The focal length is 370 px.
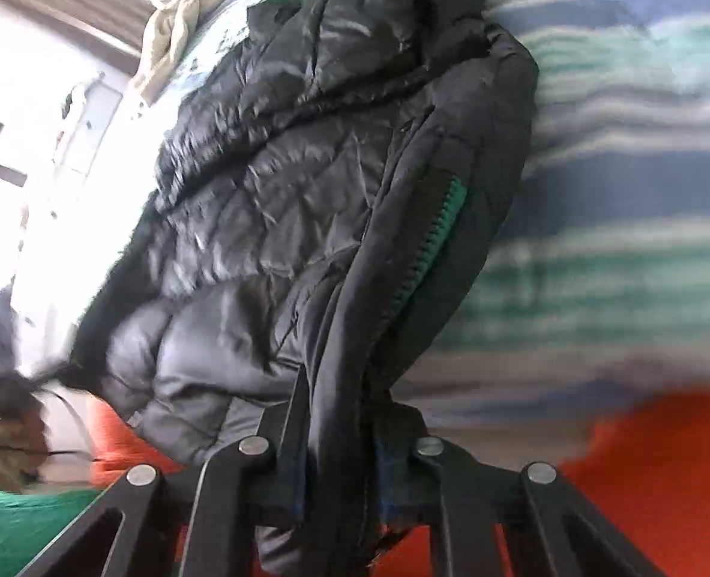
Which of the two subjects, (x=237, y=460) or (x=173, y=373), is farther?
(x=173, y=373)

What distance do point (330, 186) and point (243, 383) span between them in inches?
5.91

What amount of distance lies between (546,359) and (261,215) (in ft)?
0.754

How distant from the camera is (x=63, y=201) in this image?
4.998 ft

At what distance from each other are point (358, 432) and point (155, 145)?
27.79 inches

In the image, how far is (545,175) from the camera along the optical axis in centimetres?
20.5

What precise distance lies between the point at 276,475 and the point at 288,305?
0.542 ft

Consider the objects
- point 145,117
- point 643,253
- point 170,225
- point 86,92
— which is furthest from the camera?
point 86,92

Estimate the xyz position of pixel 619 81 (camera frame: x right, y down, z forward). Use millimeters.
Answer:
(199, -150, 188)

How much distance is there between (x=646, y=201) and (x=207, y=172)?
0.367 m

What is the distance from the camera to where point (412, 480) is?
7.4cm

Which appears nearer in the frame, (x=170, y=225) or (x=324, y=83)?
(x=324, y=83)

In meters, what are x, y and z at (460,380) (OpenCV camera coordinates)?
(0.063, 0.055, 0.209)

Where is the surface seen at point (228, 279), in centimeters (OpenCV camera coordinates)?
(-9.8, -0.7, 27.5)

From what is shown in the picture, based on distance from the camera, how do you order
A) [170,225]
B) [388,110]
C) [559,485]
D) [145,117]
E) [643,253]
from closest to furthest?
[559,485] < [643,253] < [388,110] < [170,225] < [145,117]

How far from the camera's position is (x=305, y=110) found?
0.284 meters

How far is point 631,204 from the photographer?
16.5 cm

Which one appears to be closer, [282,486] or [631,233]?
[282,486]

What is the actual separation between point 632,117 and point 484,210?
0.540ft

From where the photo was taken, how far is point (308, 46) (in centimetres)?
28.7

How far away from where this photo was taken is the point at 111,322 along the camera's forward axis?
331 millimetres

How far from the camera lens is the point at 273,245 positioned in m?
0.265

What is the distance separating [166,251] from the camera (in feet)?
1.168
